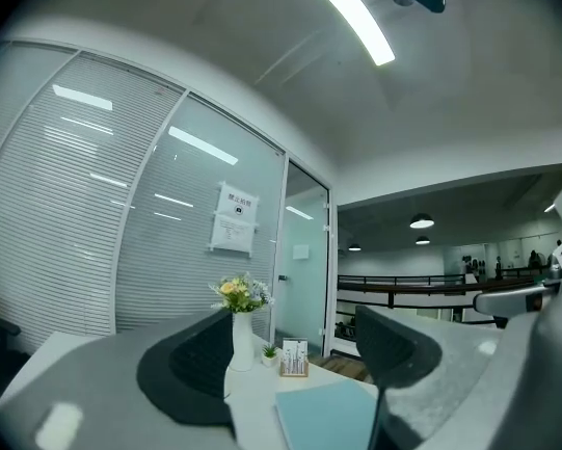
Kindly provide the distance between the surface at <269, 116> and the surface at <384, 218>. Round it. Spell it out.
four hundred seventy-one centimetres
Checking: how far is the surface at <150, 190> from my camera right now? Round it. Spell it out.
seventy-six centimetres
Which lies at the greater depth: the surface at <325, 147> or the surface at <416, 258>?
the surface at <416, 258>
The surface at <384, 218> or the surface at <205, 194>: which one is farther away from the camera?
the surface at <384, 218>
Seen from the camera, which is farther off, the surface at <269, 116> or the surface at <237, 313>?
the surface at <269, 116>
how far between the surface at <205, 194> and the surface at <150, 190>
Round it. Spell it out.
thirty-four centimetres
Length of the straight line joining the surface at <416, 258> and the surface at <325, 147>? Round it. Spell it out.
four hundred ninety-three centimetres
